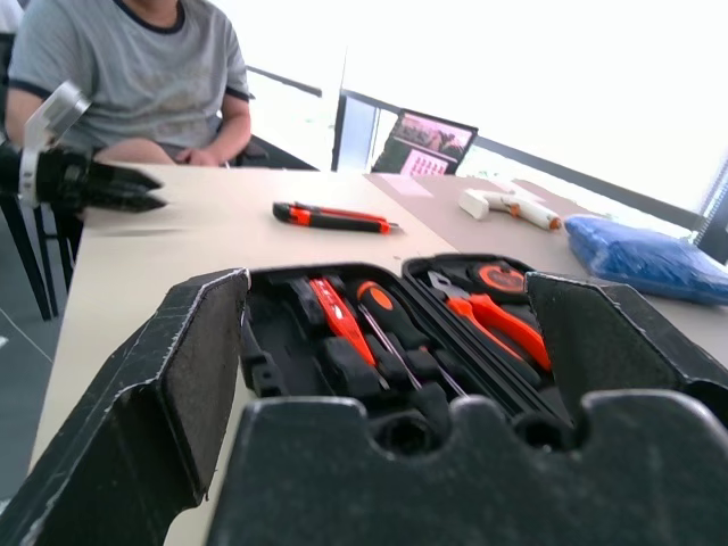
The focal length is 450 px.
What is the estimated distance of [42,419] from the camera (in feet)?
0.739

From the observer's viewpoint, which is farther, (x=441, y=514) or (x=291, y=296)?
(x=291, y=296)

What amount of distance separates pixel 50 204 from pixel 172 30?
0.613 meters

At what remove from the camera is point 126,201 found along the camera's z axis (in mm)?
456

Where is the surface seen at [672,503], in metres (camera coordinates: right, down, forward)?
(0.028, 0.021, 0.041)

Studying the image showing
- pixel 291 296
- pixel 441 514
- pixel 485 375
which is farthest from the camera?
pixel 291 296

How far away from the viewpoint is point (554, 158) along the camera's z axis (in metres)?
1.005

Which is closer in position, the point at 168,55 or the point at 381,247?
the point at 381,247

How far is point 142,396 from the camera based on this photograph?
0.058 meters

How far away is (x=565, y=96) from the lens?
98.1 centimetres

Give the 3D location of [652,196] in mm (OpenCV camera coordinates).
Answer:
(542, -135, 837)

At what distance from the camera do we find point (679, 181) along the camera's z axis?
798mm

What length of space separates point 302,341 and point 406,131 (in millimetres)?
997

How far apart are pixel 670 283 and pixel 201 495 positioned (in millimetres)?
544

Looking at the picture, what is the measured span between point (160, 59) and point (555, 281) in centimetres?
98.6

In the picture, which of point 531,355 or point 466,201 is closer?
point 531,355

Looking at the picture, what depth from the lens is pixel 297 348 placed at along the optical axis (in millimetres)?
300

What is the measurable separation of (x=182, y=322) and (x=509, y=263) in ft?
1.382

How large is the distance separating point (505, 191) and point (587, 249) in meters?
0.313

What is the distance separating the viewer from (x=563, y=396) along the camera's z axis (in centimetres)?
8.9

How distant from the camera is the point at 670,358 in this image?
0.199 feet

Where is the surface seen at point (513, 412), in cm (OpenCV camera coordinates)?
(8.7, 8.2, 25.7)

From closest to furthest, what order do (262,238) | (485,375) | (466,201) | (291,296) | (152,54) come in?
(485,375)
(291,296)
(262,238)
(466,201)
(152,54)
